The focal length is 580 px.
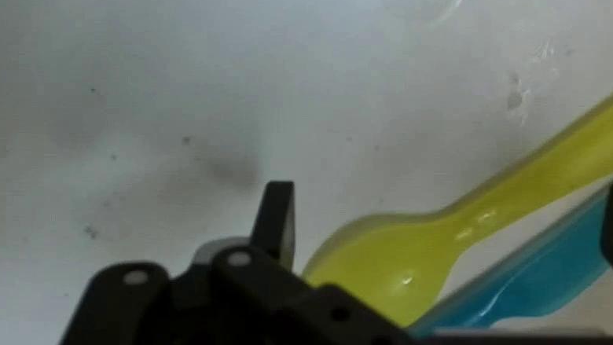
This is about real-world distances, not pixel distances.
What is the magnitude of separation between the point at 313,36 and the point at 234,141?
0.040 meters

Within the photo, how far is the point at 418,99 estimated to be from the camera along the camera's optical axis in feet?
0.579

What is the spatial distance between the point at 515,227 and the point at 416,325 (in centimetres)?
4.6

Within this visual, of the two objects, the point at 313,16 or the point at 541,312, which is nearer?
the point at 313,16

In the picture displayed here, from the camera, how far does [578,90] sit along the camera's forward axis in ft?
0.582

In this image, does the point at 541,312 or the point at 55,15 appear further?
the point at 541,312

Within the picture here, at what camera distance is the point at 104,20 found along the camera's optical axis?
0.167 m

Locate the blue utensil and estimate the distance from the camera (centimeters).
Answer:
(552,266), 18.8 centimeters

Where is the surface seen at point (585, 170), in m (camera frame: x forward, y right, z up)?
(0.181, 0.090, 0.001)

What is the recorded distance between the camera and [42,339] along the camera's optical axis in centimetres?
19.1

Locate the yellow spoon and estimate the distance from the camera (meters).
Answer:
(538,179), 0.182 meters

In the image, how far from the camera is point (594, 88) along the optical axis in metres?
0.178

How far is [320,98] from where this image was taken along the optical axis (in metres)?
0.175

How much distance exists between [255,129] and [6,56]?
0.073m

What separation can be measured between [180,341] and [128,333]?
0.071 ft

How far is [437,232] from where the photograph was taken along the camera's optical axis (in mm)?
184

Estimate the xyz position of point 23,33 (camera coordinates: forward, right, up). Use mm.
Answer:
(167, -81, 40)

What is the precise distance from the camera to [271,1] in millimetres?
168
